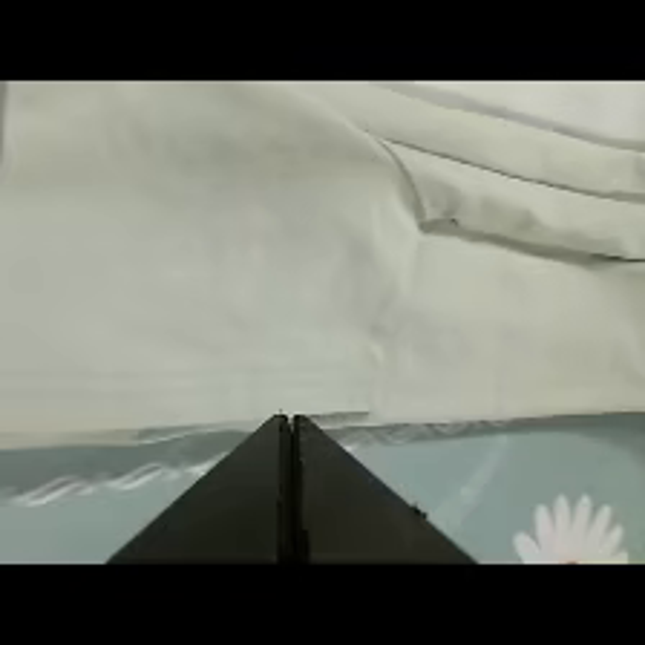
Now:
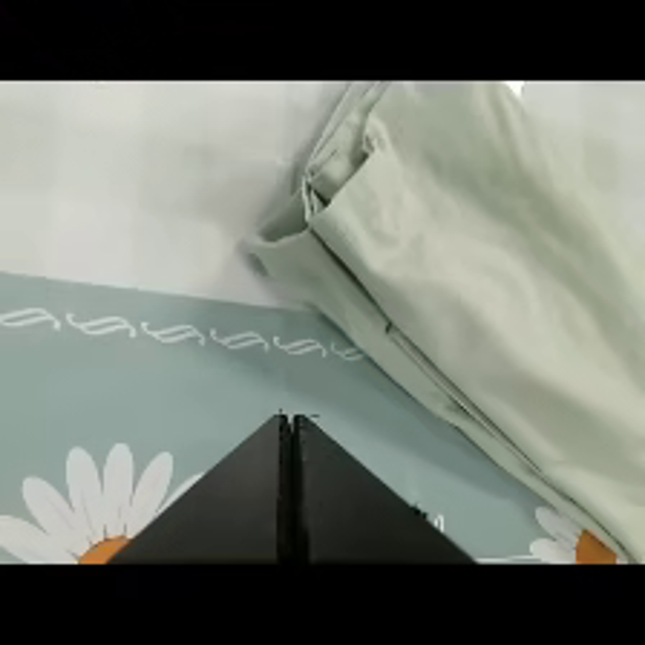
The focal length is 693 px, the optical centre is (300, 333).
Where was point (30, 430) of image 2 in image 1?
out of view
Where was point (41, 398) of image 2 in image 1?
out of view
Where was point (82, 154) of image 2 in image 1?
out of view
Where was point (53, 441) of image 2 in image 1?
out of view
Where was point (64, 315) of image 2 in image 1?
out of view
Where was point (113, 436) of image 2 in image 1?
out of view
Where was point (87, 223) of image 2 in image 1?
out of view
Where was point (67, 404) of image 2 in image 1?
out of view
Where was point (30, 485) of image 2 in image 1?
out of view
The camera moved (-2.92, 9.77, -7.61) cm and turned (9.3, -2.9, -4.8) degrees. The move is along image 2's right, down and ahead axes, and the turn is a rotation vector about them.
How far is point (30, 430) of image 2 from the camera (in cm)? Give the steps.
In image 1: out of view, so can't triangulate
Depth by eye ≈ 29.5 cm
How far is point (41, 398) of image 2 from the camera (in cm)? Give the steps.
In image 1: out of view, so can't triangulate
Depth by eye ≈ 29.9 cm
